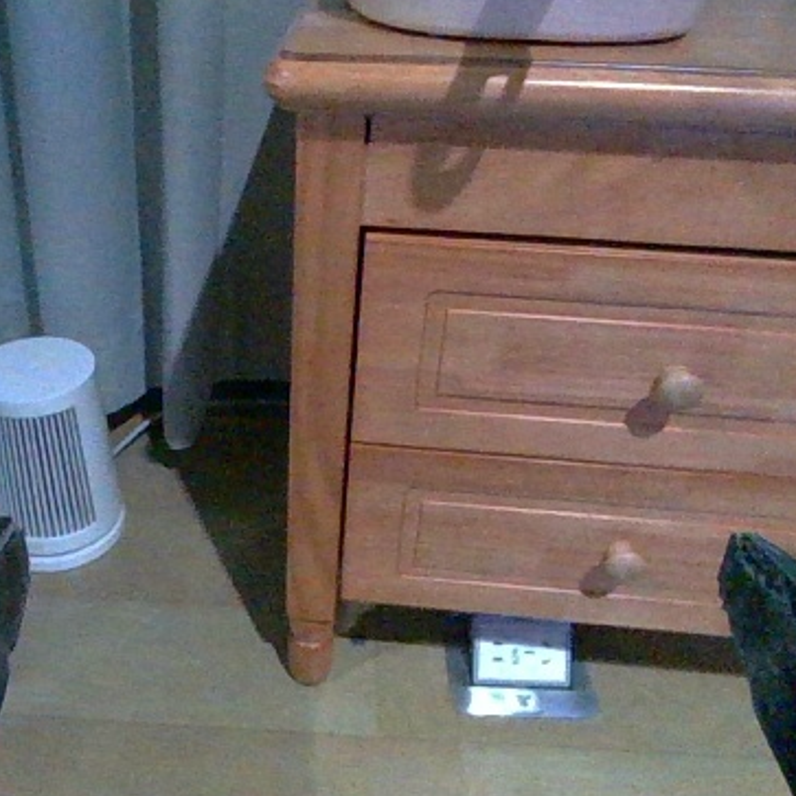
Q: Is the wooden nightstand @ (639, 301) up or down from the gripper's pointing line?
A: down
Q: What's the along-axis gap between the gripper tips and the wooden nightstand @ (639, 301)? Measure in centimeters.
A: 35.9 cm
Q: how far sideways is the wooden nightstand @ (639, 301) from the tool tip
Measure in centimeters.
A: right: 18.1 cm
